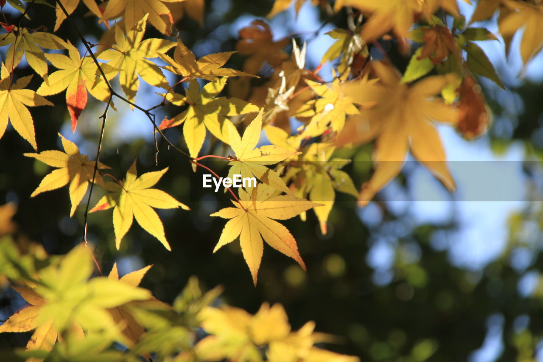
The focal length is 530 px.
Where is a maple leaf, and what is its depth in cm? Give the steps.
Position in the image: (399, 125)
Opposite edges: (394, 69), (398, 172)
Apparent size = √((398 − 394)² + (172 − 69)²) = 103 px
Actual size ≈ 4.4 cm
Depth = focal length × actual size / apparent size = 530 × 4.4 / 103 = 22.6 cm
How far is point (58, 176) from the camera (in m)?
0.37
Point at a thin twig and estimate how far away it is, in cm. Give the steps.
Position in the image: (96, 166)
Opposite edges: (85, 244), (110, 94)
Apparent size = √((110 − 85)² + (244 − 94)²) = 152 px
Actual size ≈ 10.0 cm
Depth = focal length × actual size / apparent size = 530 × 10.0 / 152 = 34.9 cm
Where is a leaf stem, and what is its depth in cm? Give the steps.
Position in the image: (211, 156)
Opposite edges: (194, 158), (230, 158)
Apparent size = 230 − 194 = 36 px
Actual size ≈ 2.2 cm
Depth = focal length × actual size / apparent size = 530 × 2.2 / 36 = 32.4 cm
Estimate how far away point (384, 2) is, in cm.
26.5
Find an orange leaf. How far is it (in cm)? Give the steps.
Position in the image: (76, 100)
Opposite edges: (73, 131), (79, 76)
Apparent size = √((79 − 73)² + (131 − 76)²) = 55 px
Actual size ≈ 3.9 cm
Depth = focal length × actual size / apparent size = 530 × 3.9 / 55 = 37.6 cm
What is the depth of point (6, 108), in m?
0.36
